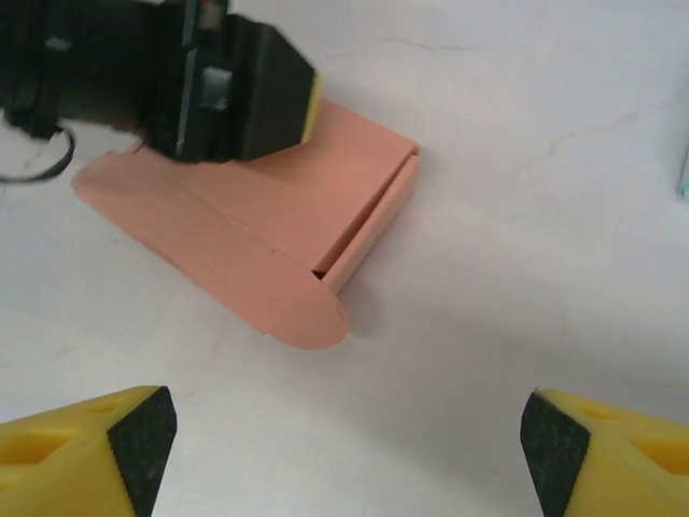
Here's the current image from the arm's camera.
The box located at (324, 183) is at a depth of 9 inches.
The spot at pixel (173, 112) sits 7 inches from the camera.
Of the spot at pixel (264, 435) and the spot at pixel (687, 170), the one with the larger depth is the spot at pixel (687, 170).
Between the spot at pixel (124, 336) and the spot at pixel (377, 435), the one that lies farther from the camera is the spot at pixel (124, 336).
The actual distance between the box located at (324, 183) and the spot at pixel (124, 336) is close to 6 inches.
Looking at the spot at pixel (90, 359) and the spot at pixel (122, 49), the camera sits closer to the spot at pixel (122, 49).
The direct distance between the spot at pixel (173, 112) and the spot at pixel (264, 435) works out to 7 inches.
